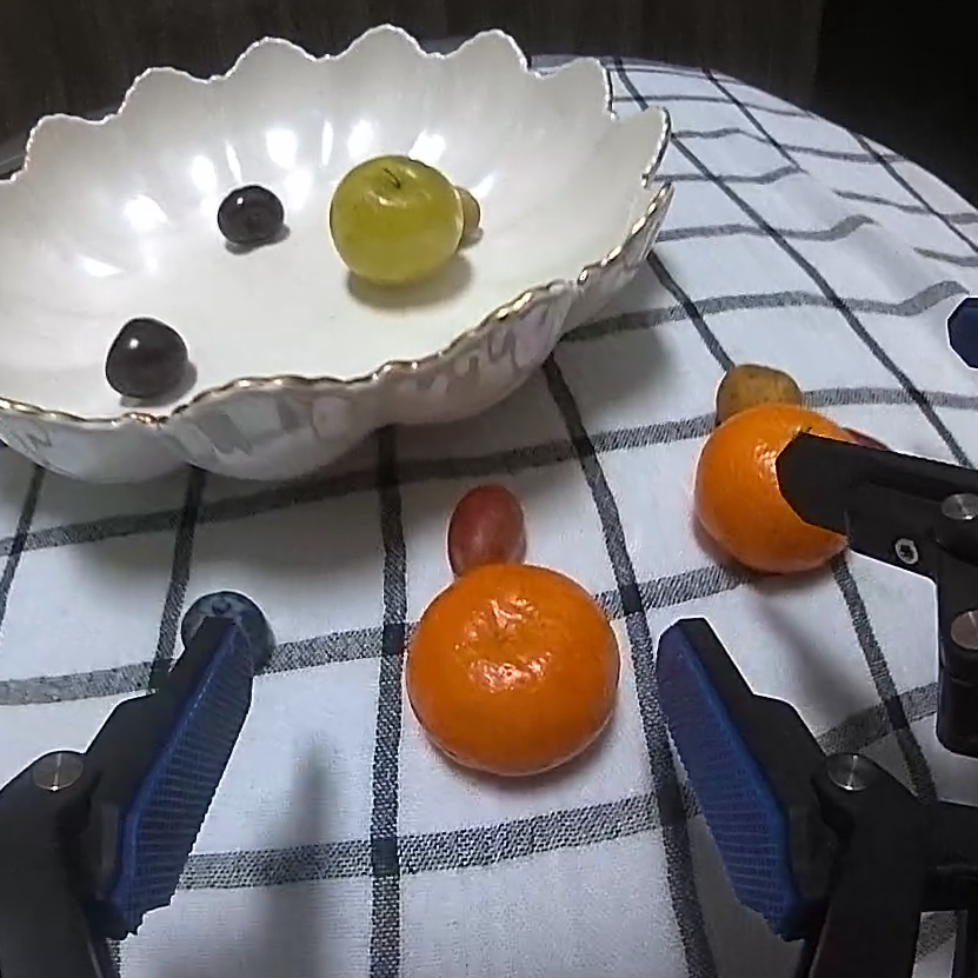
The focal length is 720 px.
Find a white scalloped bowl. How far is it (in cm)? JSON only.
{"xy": [105, 233], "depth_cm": 30.2}
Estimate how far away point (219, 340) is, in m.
0.257
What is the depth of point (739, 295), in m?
0.259
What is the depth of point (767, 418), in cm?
17.2
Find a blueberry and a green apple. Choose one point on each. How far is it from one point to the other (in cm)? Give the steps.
Blueberry: at (144, 366), depth ~ 22.4 cm
Green apple: at (392, 206), depth ~ 23.8 cm
Gap in the image plane ~ 9.9 cm
Depth gap = 23.8 - 22.4 = 1.4 cm
Straight-line distance = sqrt(gap in the image plane**2 + depth gap**2) = sqrt(9.9**2 + 1.4**2) = 10.0 cm
